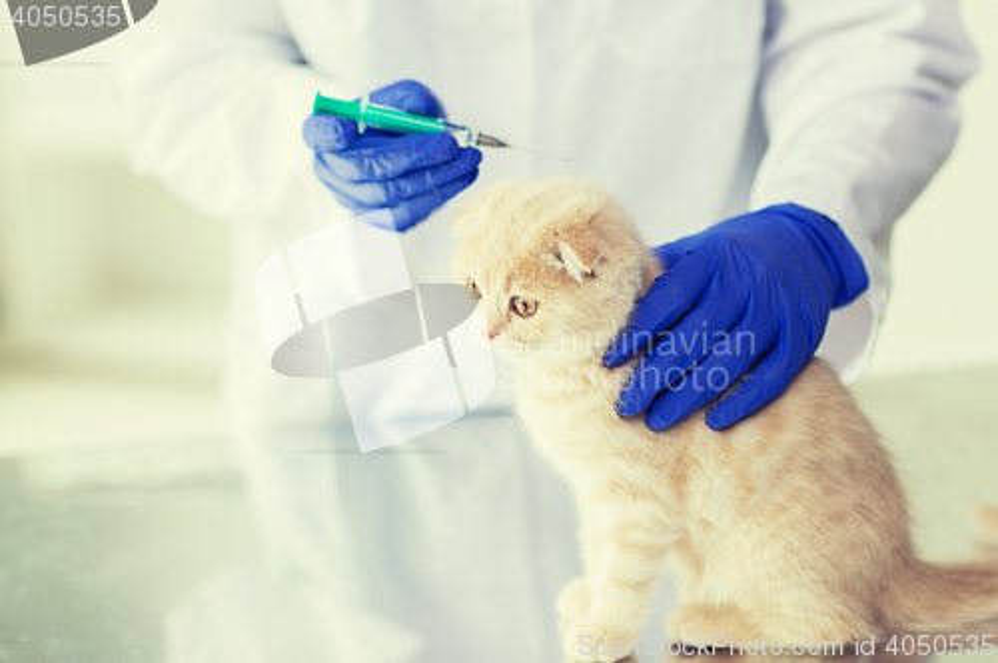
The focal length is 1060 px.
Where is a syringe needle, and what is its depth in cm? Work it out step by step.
Pixel: (503, 144)
Opposite edges: (476, 138), (567, 160)
Size in pixels = sqrt((567 - 476)^2 + (160 - 138)^2) = 94 px
Physical size ≈ 4.9 cm
Distance from the camera = focal length * physical size / size in pixels = 1060 * 4.9 / 94 = 55.3 cm
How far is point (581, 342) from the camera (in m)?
0.481
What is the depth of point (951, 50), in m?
0.701
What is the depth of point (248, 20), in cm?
71.5
